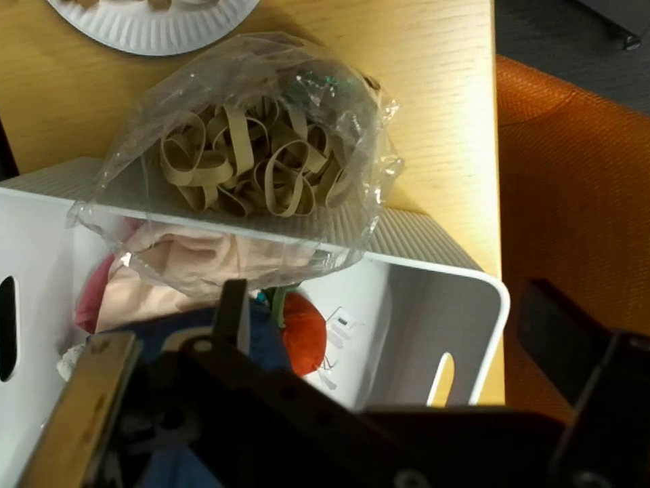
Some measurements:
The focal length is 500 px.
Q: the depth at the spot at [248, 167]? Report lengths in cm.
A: 33.2 centimetres.
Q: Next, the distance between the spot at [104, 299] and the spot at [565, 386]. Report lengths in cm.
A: 39.0 centimetres.
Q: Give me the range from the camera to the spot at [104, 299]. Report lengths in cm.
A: 42.7 centimetres.
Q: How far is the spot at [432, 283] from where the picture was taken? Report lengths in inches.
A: 18.7 inches.
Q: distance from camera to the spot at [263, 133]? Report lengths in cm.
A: 34.2 centimetres.
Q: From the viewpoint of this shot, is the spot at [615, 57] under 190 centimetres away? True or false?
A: True.
